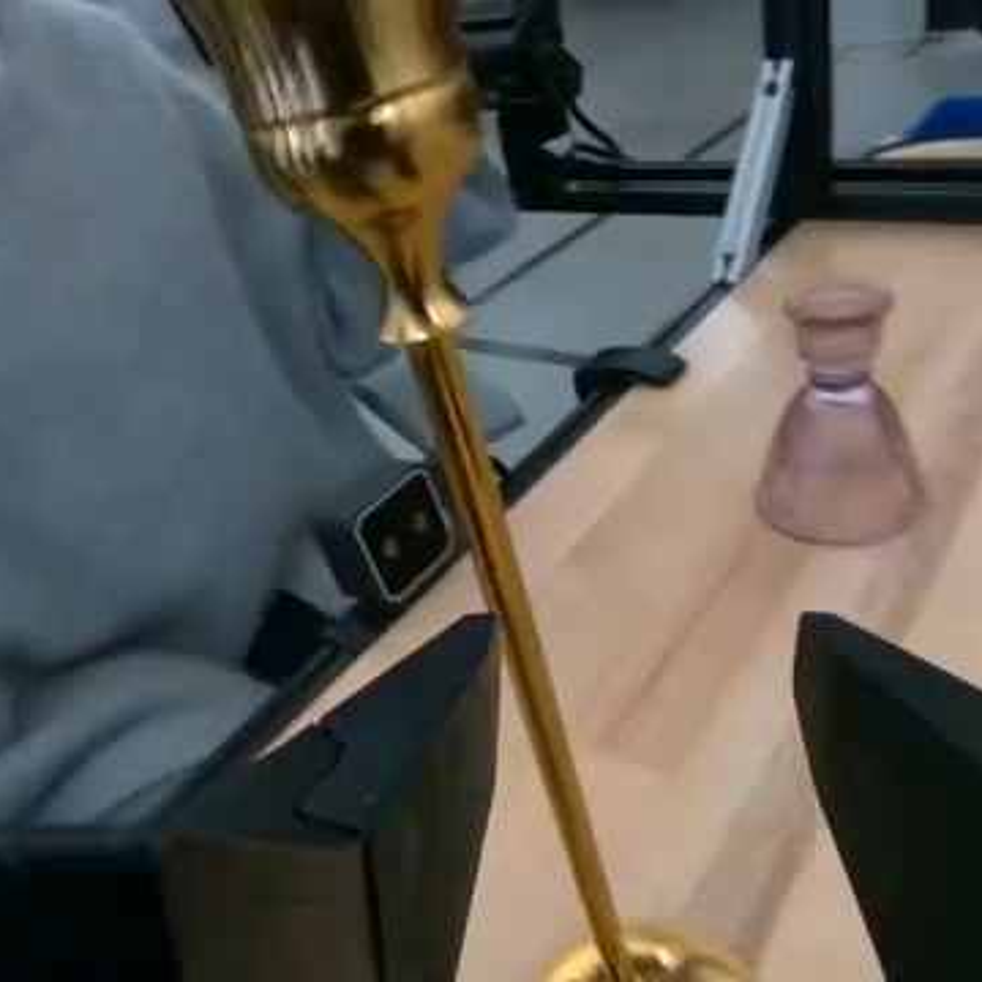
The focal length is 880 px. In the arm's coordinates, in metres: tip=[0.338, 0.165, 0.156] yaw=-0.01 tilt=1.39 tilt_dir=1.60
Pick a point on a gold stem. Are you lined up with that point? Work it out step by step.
Gold stem: pixel (593, 876)
Where the gripper would land, going straight down: below the picture
Offset right in the picture ≈ -0.019 m
Offset up in the picture ≈ 0.024 m
Picture right, in the arm's axes = (cos(yaw), sin(yaw)) = (cos(-0.01), sin(-0.01)) = (1.000, -0.010)
Picture up, in the arm's axes = (-sin(yaw), cos(yaw)) = (0.010, 1.000)
Move = offset right * picture right + offset up * picture up = -0.019 * (1.000, -0.010) + 0.024 * (0.010, 1.000) = (-0.019, 0.024) m
Goal = tip + move = (0.338, 0.165) + (-0.019, 0.024) = (0.319, 0.189) m
Length of the move = sqrt((-0.019)^2 + 0.024^2) = 0.031 m
Lined up (within 0.02 m)? 0.031 >= 0.02, so no
